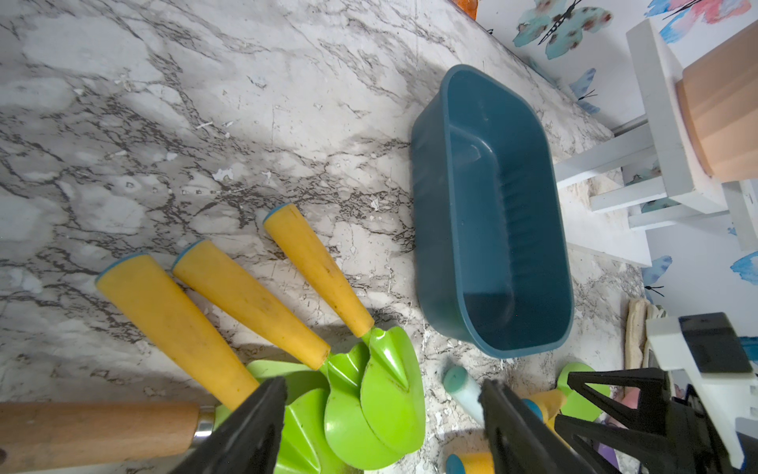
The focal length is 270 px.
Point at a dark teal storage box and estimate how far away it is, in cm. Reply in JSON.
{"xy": [493, 283], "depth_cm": 30.4}
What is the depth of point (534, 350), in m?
0.221
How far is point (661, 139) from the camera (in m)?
0.222
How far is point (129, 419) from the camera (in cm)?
12.2
